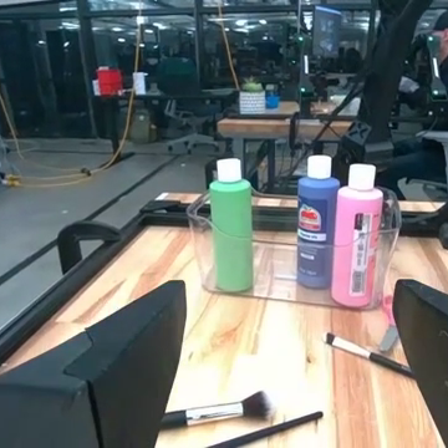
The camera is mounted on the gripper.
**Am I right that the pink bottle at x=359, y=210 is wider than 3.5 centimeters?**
yes

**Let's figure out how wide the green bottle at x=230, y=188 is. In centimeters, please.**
Just about 4.6 centimeters.

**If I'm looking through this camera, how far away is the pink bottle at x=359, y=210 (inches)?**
Estimated at 17.1 inches.

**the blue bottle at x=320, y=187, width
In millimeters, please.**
Around 41 millimeters, I'd say.

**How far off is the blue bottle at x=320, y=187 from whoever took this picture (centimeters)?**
45.3 centimeters or so.

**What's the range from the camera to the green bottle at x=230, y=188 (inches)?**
About 18.1 inches.

